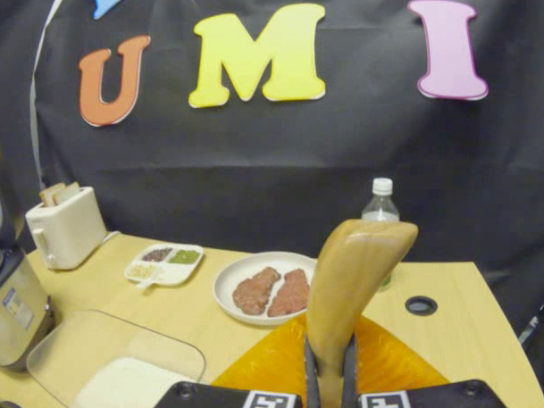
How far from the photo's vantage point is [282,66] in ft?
2.011

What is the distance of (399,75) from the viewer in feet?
1.737

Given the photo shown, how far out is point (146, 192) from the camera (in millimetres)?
796

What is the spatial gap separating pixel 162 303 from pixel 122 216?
0.507 metres

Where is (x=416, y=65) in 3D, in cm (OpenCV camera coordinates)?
(30.6, -35.4, 50.5)

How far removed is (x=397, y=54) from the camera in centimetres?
51.4

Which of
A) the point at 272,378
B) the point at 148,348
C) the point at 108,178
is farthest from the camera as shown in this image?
the point at 108,178

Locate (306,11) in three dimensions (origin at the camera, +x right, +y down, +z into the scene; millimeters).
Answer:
(58, -538, 549)

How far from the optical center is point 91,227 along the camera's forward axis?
2.132 ft

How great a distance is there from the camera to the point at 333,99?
0.601 m

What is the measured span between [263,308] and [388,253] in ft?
1.245

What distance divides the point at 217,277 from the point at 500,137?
2.309ft

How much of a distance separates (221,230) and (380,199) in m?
0.491

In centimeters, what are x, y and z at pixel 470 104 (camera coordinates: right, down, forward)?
(43.5, -26.0, 49.4)

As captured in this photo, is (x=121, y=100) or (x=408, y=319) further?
(x=121, y=100)

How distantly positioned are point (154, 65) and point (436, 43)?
73.2cm

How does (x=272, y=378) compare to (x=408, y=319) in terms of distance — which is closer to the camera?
(x=272, y=378)

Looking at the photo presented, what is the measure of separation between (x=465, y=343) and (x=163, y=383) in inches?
15.73

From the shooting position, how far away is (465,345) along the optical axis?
280 millimetres

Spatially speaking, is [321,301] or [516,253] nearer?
[321,301]

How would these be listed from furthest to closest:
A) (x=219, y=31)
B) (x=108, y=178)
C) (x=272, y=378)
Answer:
(x=108, y=178) > (x=219, y=31) > (x=272, y=378)

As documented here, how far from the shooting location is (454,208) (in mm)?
592

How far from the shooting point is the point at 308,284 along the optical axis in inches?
18.35
